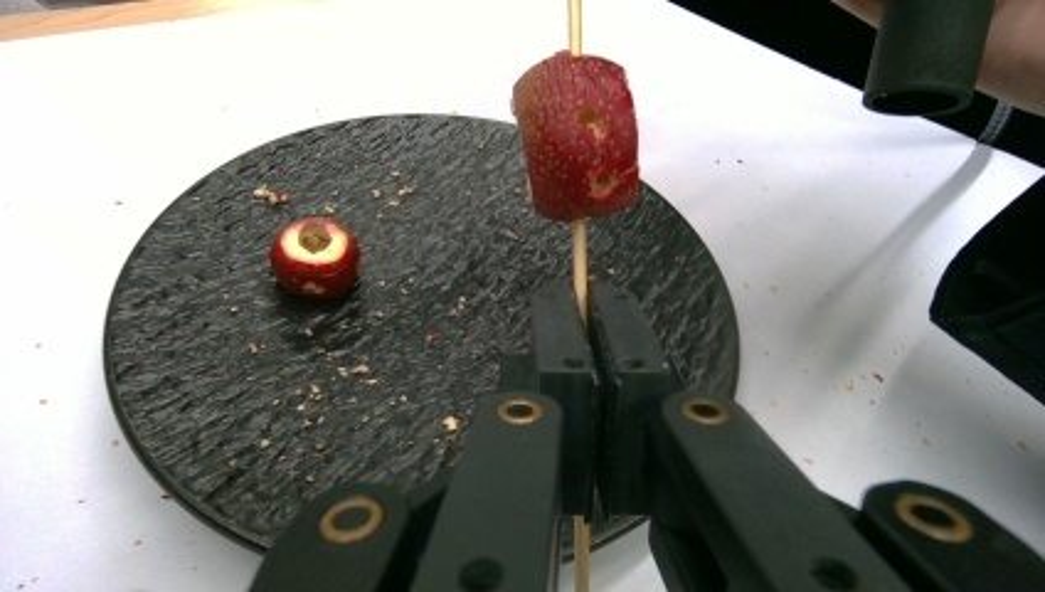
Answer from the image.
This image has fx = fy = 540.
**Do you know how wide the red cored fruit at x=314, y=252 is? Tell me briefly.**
Just about 2.9 centimetres.

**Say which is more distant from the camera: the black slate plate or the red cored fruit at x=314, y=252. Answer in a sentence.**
It's the red cored fruit.

